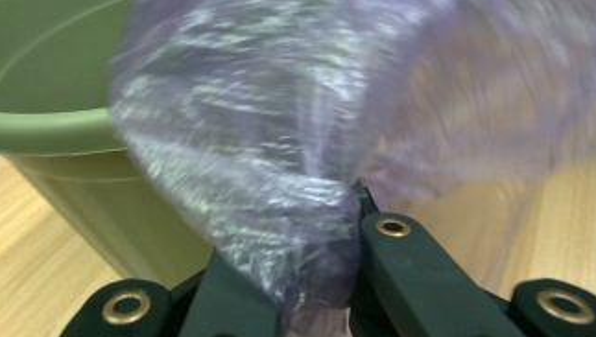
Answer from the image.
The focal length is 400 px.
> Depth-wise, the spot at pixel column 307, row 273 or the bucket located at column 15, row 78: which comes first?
the spot at pixel column 307, row 273
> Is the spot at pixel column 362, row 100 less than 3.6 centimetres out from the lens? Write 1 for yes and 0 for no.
0
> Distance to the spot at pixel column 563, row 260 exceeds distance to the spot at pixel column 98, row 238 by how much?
around 11.4 centimetres
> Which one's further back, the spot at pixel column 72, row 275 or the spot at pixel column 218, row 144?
the spot at pixel column 72, row 275
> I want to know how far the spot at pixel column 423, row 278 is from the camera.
around 6.6 centimetres
